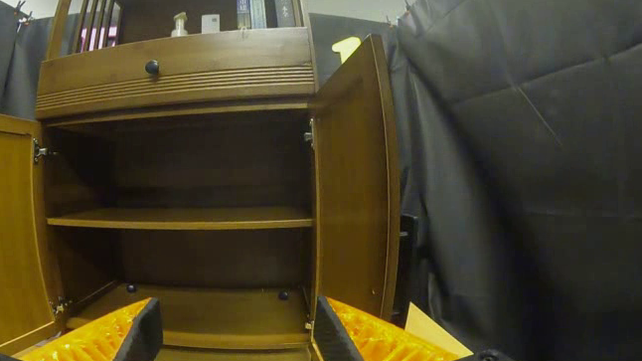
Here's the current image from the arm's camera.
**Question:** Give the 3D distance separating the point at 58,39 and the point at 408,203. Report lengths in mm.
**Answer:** 1332 millimeters.

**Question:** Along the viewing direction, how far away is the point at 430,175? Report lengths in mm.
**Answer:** 1170 millimeters.

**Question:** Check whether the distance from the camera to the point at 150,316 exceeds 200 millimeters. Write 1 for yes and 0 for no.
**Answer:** 0

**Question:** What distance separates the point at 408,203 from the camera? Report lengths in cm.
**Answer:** 129.7 centimeters.

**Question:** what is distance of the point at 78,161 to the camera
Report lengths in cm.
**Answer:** 57.0 centimeters.

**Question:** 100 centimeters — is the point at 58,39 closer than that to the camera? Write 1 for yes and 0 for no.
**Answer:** 1

